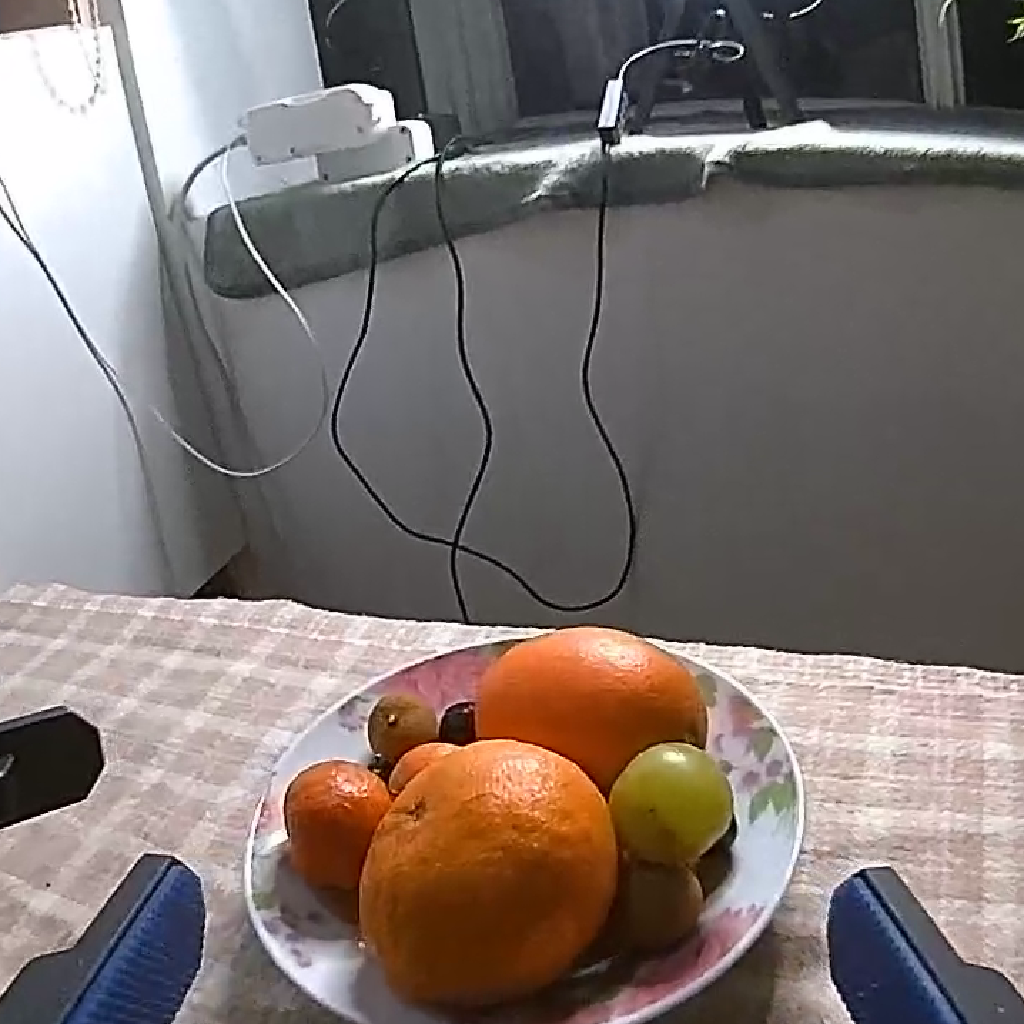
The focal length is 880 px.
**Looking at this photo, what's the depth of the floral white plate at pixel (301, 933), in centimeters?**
Roughly 24.7 centimeters.

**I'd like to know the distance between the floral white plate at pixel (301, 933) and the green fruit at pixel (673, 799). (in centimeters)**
About 11.7 centimeters.

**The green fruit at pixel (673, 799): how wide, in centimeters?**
Roughly 3.4 centimeters.

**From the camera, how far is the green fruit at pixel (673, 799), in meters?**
0.225 meters.

